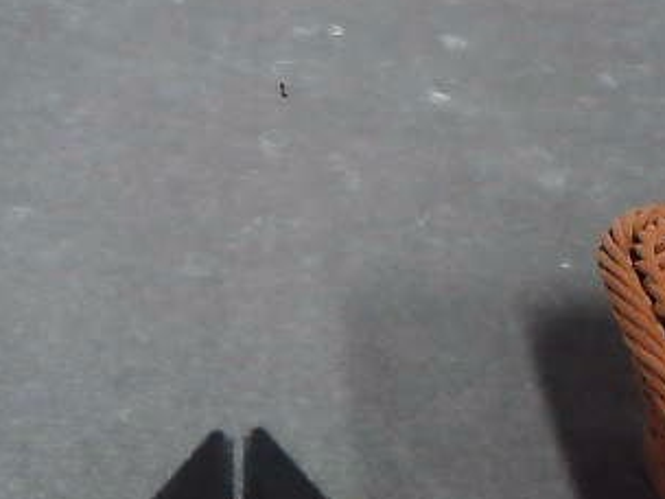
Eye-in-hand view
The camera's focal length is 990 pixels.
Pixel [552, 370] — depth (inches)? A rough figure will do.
approximately 13 in
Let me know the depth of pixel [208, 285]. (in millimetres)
approximately 349 mm
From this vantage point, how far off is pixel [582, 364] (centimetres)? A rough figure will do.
approximately 35 cm
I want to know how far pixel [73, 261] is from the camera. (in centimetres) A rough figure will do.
approximately 35 cm
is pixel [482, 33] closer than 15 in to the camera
no
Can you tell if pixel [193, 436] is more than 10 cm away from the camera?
yes
